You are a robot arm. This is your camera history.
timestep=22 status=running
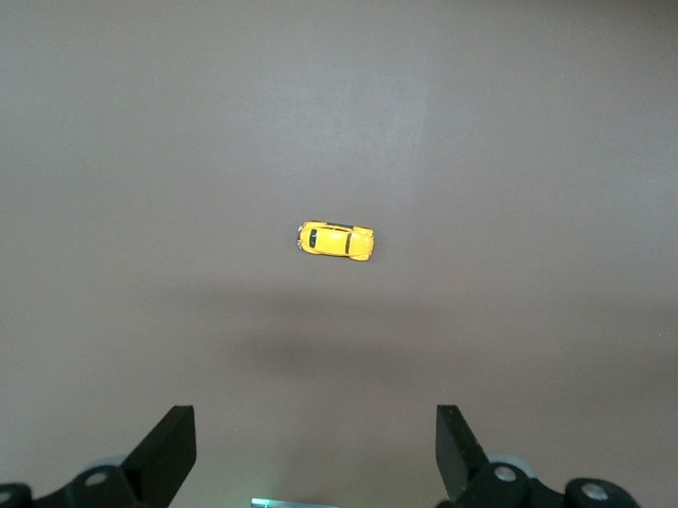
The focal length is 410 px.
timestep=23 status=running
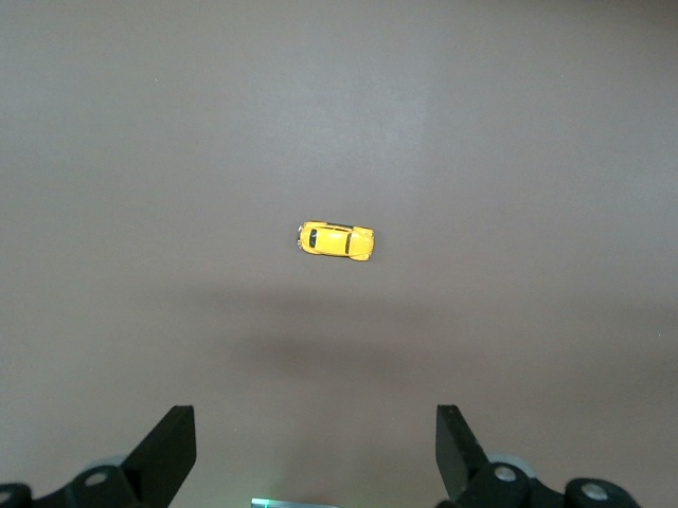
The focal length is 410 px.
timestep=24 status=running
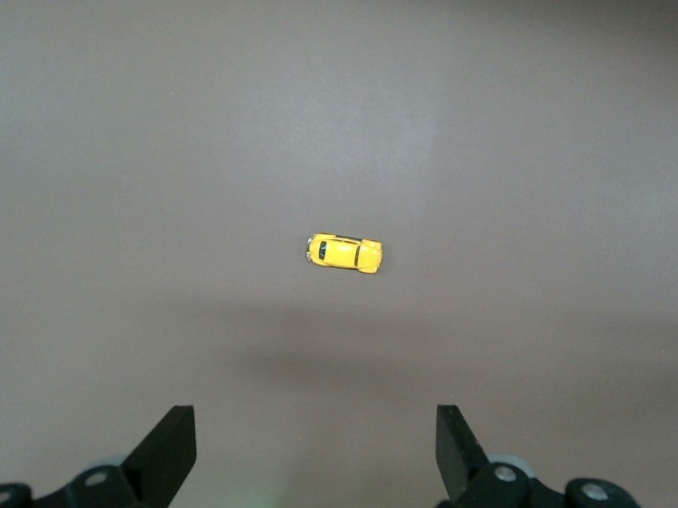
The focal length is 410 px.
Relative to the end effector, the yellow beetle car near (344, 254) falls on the right.
